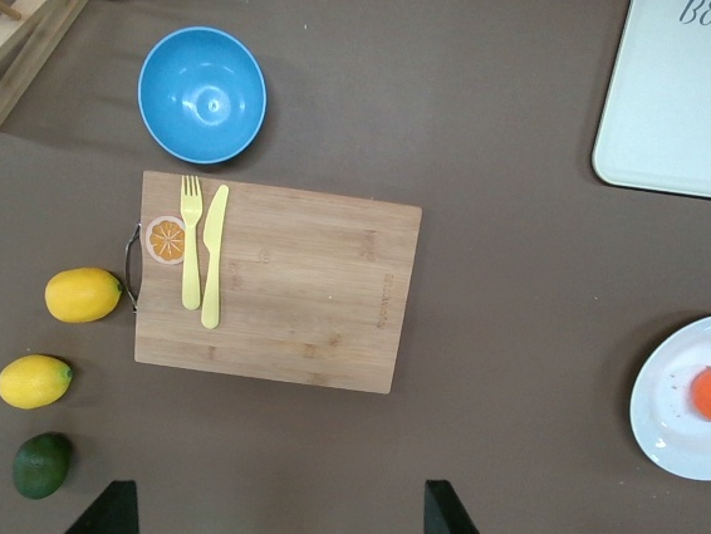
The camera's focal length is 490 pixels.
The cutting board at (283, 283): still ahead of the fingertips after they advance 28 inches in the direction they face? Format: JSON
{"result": false}
